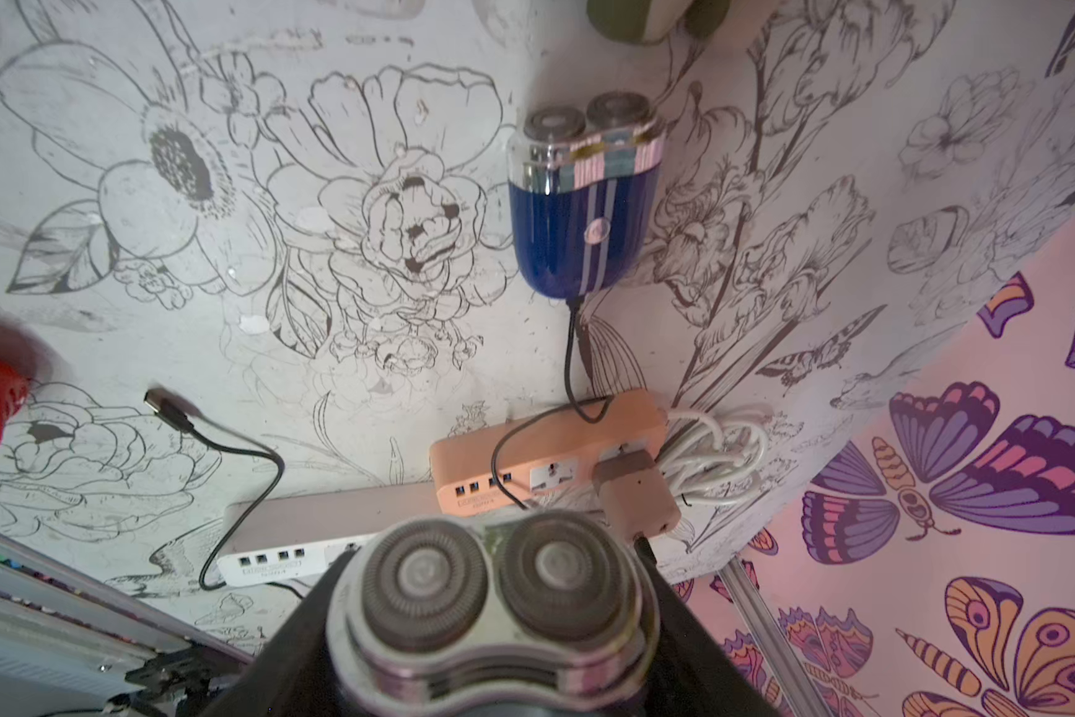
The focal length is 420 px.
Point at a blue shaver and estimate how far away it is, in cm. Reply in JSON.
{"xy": [583, 160], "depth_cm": 13.7}
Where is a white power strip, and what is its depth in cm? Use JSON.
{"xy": [293, 534], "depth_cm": 26.4}
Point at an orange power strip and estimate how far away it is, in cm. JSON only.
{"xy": [549, 457], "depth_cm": 26.8}
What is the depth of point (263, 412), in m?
0.222
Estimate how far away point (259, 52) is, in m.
0.125
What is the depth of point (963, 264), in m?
0.297
